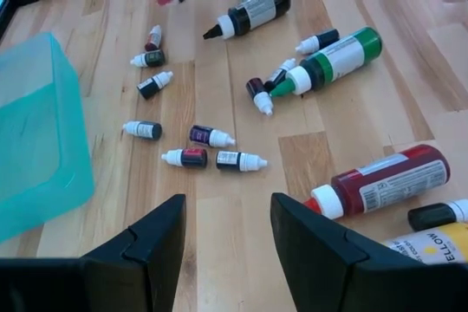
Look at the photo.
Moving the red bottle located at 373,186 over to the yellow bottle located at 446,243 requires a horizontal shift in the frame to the right.
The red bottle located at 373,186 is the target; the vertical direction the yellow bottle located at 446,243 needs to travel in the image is up.
